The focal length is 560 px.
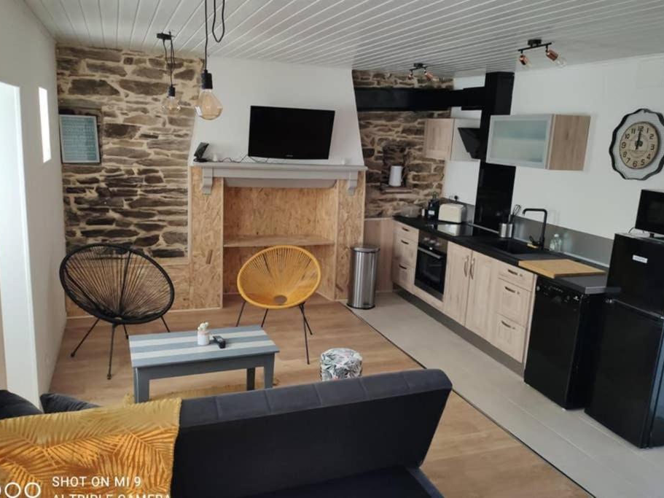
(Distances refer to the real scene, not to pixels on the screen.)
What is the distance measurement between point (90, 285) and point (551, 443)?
3853 mm

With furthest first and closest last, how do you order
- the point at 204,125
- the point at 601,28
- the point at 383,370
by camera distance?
the point at 204,125 → the point at 383,370 → the point at 601,28

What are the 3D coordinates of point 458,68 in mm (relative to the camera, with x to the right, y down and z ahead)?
(1201, -1722, 5344)

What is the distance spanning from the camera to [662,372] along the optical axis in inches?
137

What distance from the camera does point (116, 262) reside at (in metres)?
5.17

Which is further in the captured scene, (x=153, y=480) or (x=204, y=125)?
(x=204, y=125)

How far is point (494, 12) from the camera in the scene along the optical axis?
296cm

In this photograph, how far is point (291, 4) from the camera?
303 cm

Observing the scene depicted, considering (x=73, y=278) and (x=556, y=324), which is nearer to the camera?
(x=556, y=324)

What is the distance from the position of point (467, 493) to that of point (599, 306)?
66.3 inches

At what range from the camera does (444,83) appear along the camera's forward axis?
6375 mm

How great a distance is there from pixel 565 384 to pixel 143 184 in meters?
4.22

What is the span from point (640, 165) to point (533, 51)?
3.76 feet

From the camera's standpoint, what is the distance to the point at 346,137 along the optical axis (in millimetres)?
6023

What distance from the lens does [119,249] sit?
4.90 metres

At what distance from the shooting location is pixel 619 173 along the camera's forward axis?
14.2 feet

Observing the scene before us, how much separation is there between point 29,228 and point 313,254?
360cm

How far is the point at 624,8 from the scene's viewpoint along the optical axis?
108 inches

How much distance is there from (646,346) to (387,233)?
345 centimetres

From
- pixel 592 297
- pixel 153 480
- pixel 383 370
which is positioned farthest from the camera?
pixel 383 370

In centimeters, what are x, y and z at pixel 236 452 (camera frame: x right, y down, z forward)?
(-37, 78, 216)

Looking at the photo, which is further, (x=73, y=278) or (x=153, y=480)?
(x=73, y=278)

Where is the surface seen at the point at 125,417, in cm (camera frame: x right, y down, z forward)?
(-73, 60, 199)
